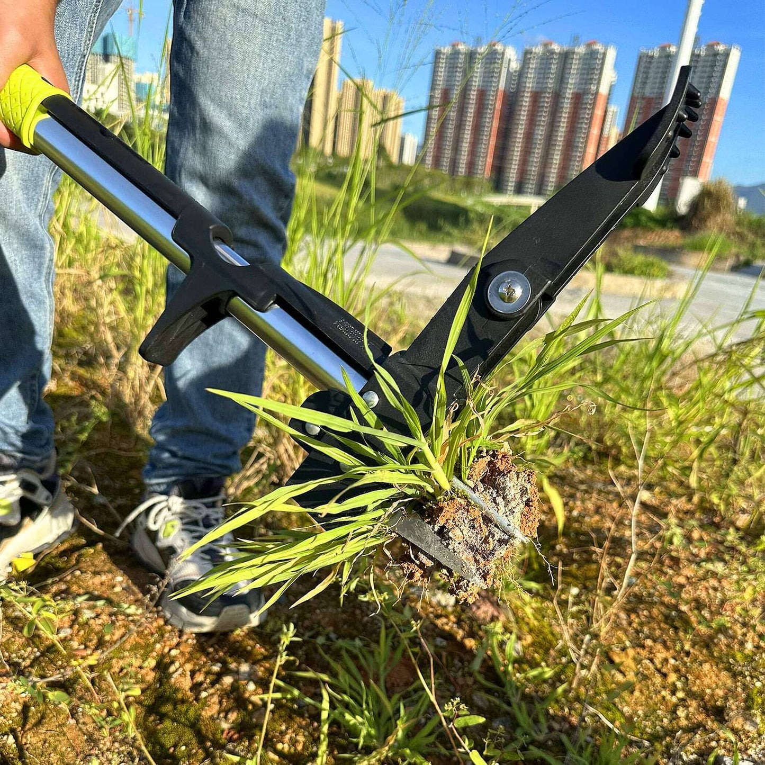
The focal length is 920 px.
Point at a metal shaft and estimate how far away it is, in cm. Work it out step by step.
Location: (163, 242)
Edges: (37, 127), (360, 388)
Size in the image = √((360 - 37)² + (388 - 127)²) = 415 px
Physical size ≈ 35.6 cm
Depth = focal length · physical size / size in the image = 920 · 35.6 / 415 = 78.9 cm
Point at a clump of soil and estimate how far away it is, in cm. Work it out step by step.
Location: (482, 528)
Edges: (425, 580), (520, 468)
Size in the image = √((520 - 425)² + (580 - 468)²) = 147 px
Physical size ≈ 11.9 cm
Depth = focal length · physical size / size in the image = 920 · 11.9 / 147 = 74.5 cm
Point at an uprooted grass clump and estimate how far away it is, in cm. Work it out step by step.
Location: (407, 474)
Edges: (181, 593), (632, 309)
Size in the image = √((632 - 181)² + (593 - 309)²) = 533 px
Physical size ≈ 43.4 cm
Depth = focal length · physical size / size in the image = 920 · 43.4 / 533 = 74.9 cm
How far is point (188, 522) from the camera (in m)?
1.017
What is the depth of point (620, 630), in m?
0.989
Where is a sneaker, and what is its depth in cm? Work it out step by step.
Location: (177, 537)
Edges: (161, 494), (225, 630)
Size in the image = √((225 - 161)² + (630 - 494)²) = 150 px
Physical size ≈ 16.4 cm
Depth = focal length · physical size / size in the image = 920 · 16.4 / 150 = 100.6 cm
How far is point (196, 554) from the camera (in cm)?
99.3
